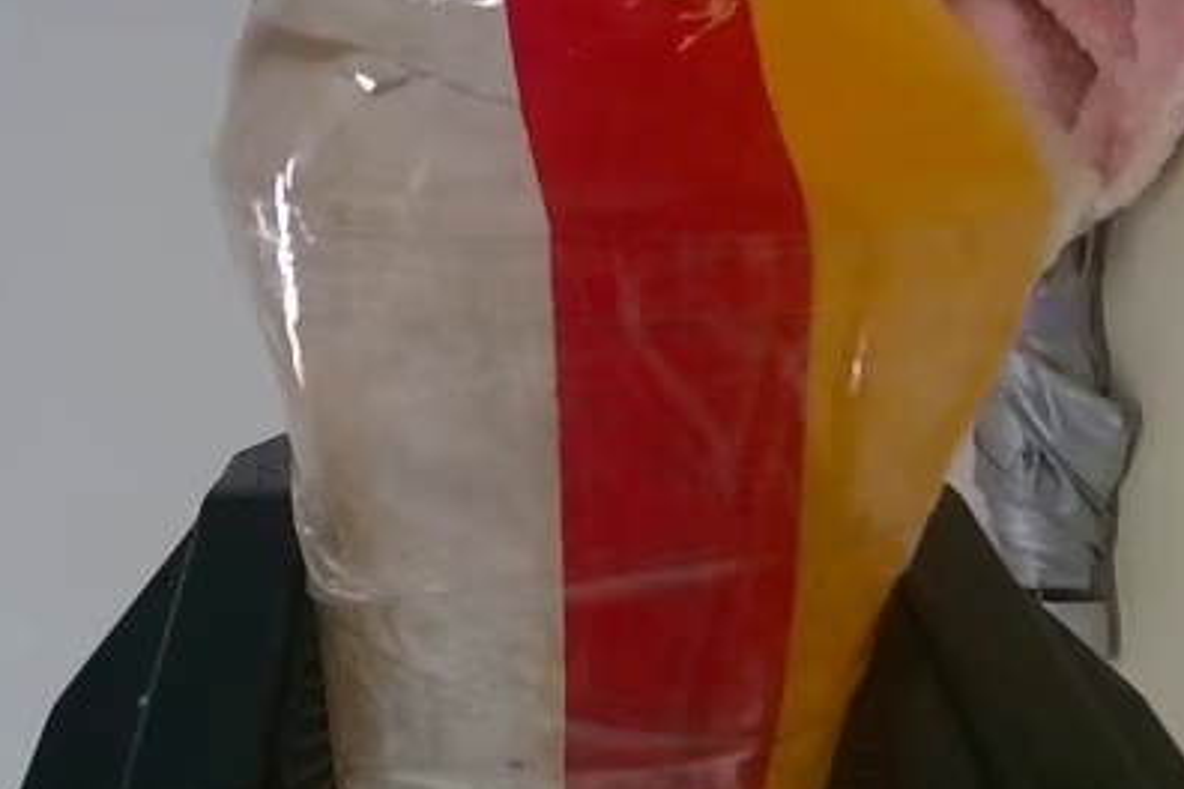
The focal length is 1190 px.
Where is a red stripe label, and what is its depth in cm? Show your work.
Location: (650, 650)
Edge pixels: (564, 490), (800, 481)
Size in pixels = √((800 − 564)² + (490 − 481)²) = 236 px
Actual size ≈ 1.2 cm
Distance from the camera = focal length × actual size / size in pixels = 1190 × 1.2 / 236 = 6.1 cm
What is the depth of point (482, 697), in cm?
6.8
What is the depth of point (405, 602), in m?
0.067
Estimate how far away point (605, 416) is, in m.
0.061
